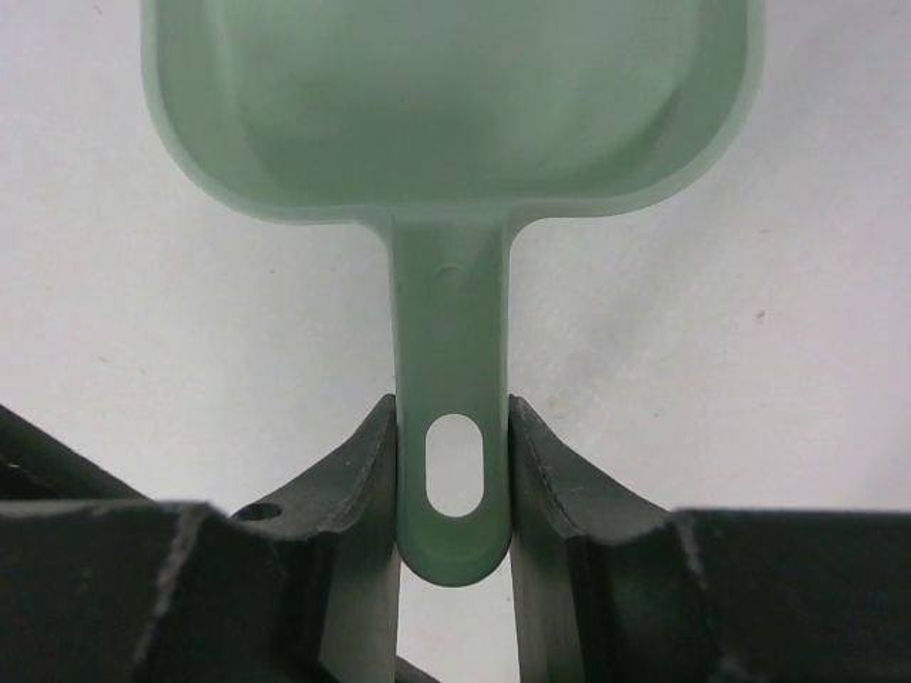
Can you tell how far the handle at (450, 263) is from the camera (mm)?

125 millimeters.

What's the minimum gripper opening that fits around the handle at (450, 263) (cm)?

2.4 centimeters.

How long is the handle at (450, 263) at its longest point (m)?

0.081 meters.

